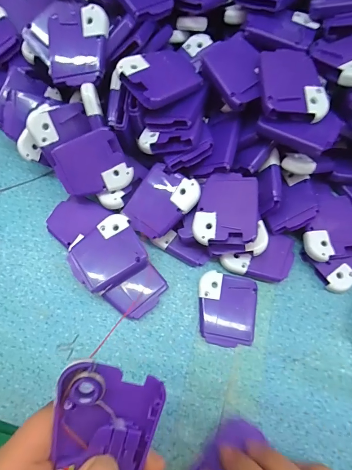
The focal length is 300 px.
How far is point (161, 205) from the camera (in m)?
0.265
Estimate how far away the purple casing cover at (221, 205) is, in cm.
25.6
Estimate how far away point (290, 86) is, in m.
0.239
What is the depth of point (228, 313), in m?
0.265
